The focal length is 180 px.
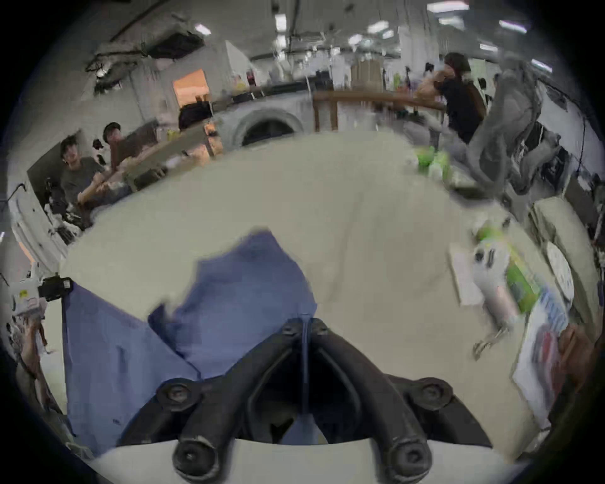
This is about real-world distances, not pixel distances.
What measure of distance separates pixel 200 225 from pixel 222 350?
31.5cm

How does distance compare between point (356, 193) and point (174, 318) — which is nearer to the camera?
point (174, 318)

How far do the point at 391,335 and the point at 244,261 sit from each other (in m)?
0.228

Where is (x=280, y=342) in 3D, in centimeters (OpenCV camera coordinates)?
(-1.1, 5.1, 8.3)

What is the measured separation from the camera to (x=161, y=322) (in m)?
0.190

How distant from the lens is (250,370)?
2.39 inches

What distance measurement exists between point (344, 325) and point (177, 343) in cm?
21.0

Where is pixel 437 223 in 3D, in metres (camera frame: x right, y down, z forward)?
(0.260, -0.036, 0.280)

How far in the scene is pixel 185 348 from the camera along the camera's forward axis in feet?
0.535

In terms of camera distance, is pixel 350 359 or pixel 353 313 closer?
pixel 350 359

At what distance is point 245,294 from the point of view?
8.46 inches

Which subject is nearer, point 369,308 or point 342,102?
point 369,308

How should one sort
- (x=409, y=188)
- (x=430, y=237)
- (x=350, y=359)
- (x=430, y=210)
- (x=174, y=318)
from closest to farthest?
(x=350, y=359) < (x=174, y=318) < (x=430, y=237) < (x=430, y=210) < (x=409, y=188)

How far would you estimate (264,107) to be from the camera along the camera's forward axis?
0.830 m

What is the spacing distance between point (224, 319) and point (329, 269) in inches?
6.05

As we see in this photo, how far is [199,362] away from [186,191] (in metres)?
0.632

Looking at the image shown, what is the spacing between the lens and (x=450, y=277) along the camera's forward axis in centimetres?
20.3

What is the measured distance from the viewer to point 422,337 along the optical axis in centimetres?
16.0

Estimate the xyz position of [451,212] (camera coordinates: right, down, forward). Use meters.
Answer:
(0.323, -0.065, 0.299)

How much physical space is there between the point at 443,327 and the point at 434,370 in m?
0.056

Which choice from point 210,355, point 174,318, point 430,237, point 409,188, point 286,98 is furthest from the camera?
point 286,98

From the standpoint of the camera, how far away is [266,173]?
53.3cm

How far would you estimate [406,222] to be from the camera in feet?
0.966
